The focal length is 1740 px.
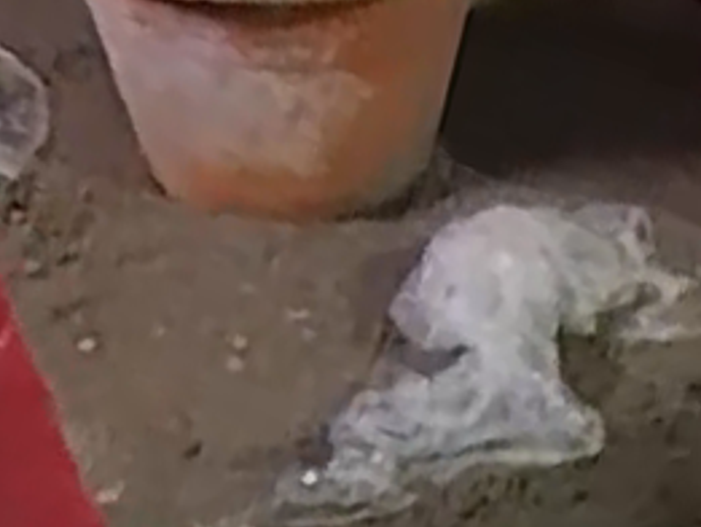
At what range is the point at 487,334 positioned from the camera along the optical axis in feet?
2.550

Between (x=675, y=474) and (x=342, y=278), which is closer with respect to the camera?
(x=675, y=474)

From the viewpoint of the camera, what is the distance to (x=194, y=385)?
81.8cm

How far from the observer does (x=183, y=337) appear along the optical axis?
33.03 inches

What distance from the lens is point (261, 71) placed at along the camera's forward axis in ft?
2.720

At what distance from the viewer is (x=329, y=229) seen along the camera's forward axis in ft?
2.941

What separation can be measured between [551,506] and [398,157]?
218 millimetres

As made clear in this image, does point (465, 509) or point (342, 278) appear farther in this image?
point (342, 278)

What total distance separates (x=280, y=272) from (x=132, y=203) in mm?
115

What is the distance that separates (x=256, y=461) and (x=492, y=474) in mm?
107

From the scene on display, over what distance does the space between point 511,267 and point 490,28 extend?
404 mm

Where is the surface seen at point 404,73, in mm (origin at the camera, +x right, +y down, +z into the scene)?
(26, -90, 830)

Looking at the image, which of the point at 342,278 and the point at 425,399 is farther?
the point at 342,278

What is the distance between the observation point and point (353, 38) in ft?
2.676

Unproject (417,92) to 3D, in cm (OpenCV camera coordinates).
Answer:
(3.2, -8.2, 84.0)

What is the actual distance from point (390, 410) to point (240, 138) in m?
0.169

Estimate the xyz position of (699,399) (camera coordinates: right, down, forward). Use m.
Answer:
(0.157, 0.061, 0.776)

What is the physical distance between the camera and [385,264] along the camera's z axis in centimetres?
85.9

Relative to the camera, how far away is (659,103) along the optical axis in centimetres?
110.9

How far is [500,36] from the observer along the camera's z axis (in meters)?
1.144

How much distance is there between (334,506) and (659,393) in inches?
6.23
